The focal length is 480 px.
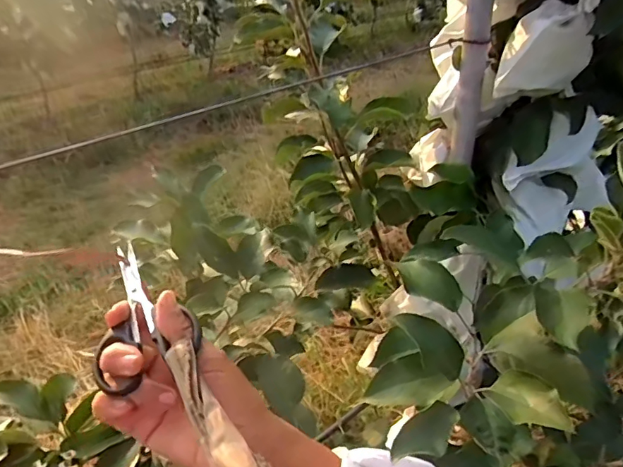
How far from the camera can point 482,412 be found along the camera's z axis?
348 mm

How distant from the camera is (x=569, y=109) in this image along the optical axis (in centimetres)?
50.5

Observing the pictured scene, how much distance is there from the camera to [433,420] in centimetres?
32.1

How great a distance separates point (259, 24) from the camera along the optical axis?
1.887 ft

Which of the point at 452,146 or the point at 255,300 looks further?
the point at 452,146

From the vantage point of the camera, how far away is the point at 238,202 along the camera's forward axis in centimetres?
248.6

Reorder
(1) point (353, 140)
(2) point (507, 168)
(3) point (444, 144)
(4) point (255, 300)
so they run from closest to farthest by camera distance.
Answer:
(4) point (255, 300) < (2) point (507, 168) < (3) point (444, 144) < (1) point (353, 140)

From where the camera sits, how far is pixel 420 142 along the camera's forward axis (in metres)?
0.670

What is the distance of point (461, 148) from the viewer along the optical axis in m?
0.569

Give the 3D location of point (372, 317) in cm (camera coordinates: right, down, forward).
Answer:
(9.8, 13.5, 75.3)

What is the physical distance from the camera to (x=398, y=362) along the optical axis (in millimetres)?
360

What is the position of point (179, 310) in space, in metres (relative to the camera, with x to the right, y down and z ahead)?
(-0.090, 0.053, 0.327)

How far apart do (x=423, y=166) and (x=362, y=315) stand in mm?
256

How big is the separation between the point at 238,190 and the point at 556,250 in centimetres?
225.6

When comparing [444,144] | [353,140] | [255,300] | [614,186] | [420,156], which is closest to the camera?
[614,186]

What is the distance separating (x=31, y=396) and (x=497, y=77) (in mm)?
537

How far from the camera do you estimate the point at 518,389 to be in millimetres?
317

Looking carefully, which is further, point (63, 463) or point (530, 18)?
point (530, 18)

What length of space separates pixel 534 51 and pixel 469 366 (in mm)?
306

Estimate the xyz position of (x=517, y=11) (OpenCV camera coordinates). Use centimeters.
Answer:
(22.2, -23.9, 51.4)

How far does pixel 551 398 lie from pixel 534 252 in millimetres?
93

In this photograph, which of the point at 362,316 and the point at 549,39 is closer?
the point at 549,39

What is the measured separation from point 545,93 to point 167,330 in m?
0.466
